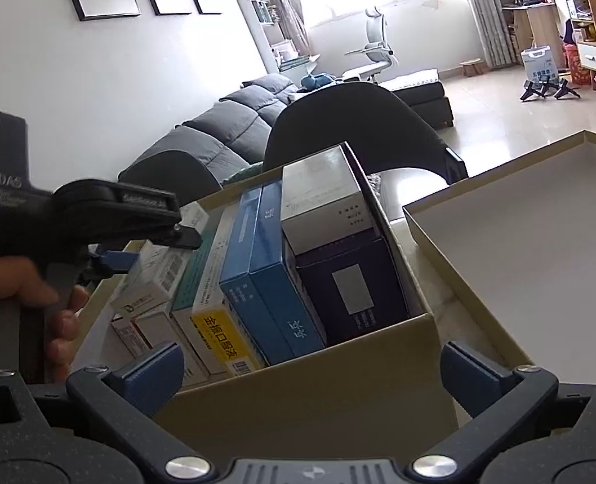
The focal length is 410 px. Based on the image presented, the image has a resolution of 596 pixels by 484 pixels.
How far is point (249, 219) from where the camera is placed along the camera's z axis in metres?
0.356

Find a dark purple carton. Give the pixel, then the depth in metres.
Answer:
(354, 290), 0.310 metres

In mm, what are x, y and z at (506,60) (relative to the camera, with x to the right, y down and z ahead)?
(2212, -1956, 3820)

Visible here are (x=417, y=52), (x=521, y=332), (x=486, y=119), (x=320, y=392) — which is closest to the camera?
(x=320, y=392)

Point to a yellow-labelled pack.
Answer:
(219, 335)

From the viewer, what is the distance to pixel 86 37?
1364 mm

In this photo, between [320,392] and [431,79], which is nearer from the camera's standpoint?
[320,392]

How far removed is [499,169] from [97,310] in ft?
1.362

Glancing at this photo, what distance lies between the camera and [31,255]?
0.185 m

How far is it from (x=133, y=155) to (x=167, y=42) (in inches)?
33.47

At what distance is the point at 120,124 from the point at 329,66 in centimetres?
328.3

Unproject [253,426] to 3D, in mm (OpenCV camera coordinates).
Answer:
(-21, 87, 186)

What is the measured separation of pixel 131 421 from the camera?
68 mm

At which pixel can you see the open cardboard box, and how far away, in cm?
(309, 397), 17.6 cm

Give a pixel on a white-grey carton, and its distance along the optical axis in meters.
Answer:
(326, 200), 0.308 meters

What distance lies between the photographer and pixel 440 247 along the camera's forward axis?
387 mm

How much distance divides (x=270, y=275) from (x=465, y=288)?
5.60 inches

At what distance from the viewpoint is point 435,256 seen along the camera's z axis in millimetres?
350

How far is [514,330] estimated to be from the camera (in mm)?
269

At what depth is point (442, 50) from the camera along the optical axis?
4.041 m

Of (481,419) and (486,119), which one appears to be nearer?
(481,419)
